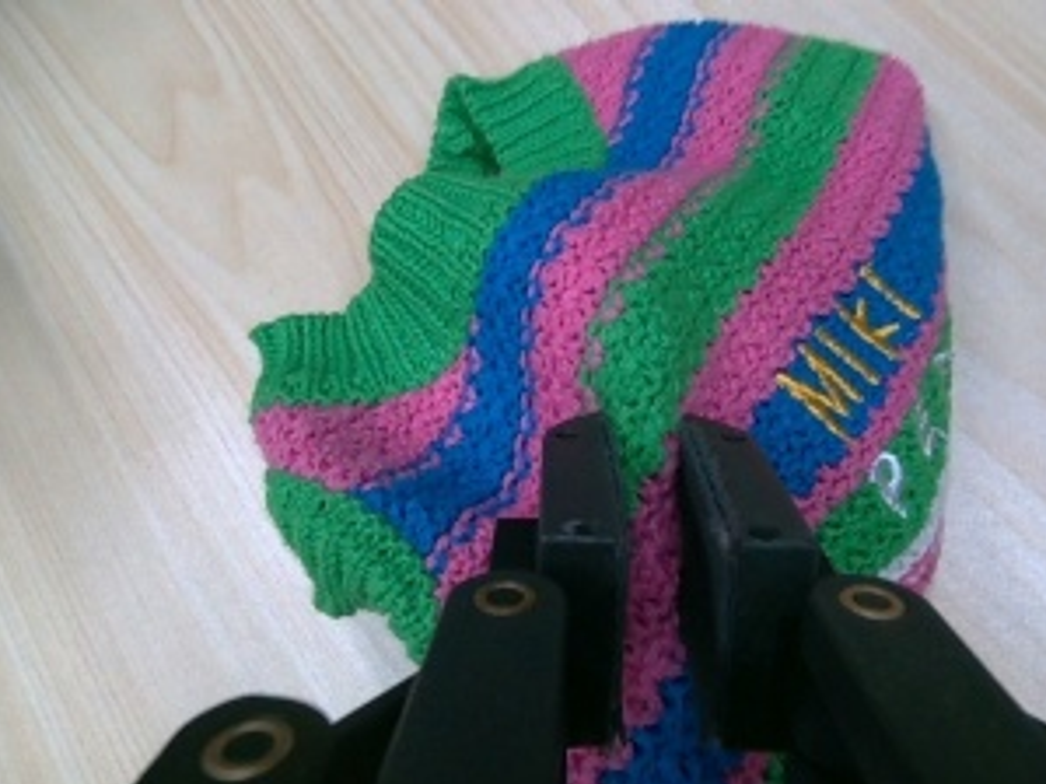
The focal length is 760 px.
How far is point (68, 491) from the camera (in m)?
0.19
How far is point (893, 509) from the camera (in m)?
0.11
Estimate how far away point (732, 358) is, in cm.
11.5
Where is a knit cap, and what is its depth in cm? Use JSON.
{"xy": [655, 243], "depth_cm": 11.7}
